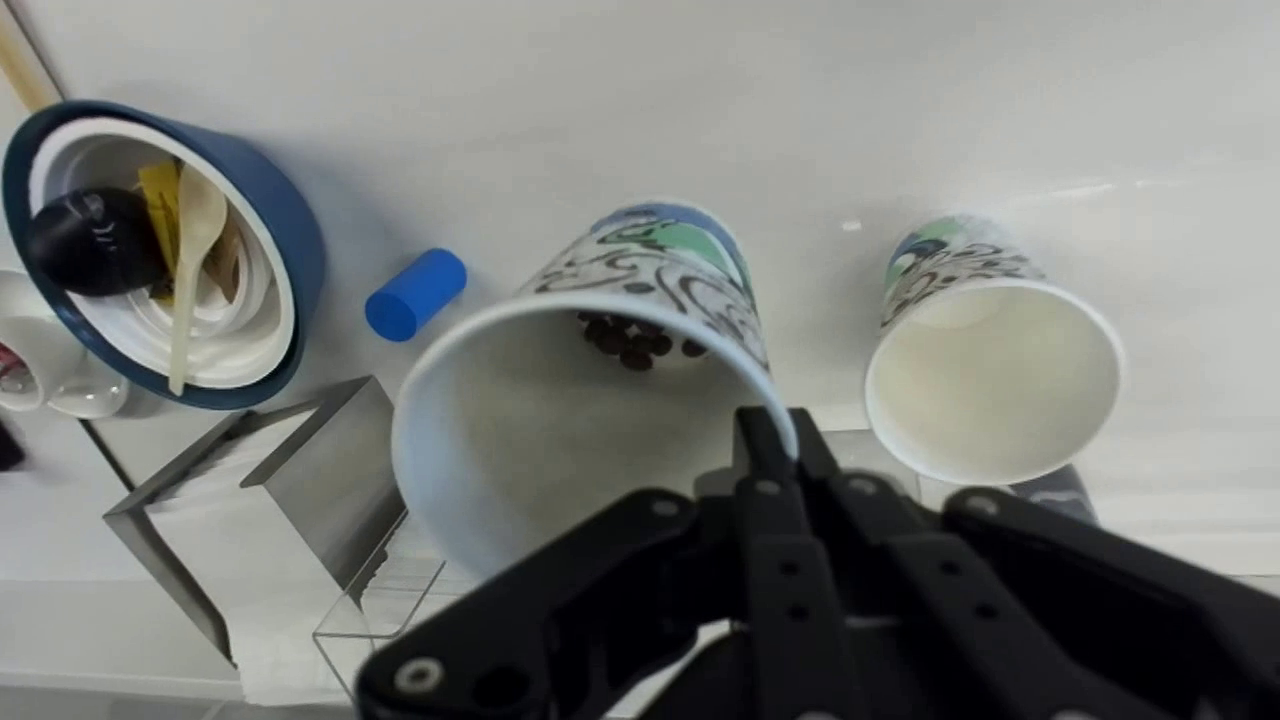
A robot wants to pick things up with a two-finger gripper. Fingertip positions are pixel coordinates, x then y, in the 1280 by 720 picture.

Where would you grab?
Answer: [[385, 258], [451, 326]]

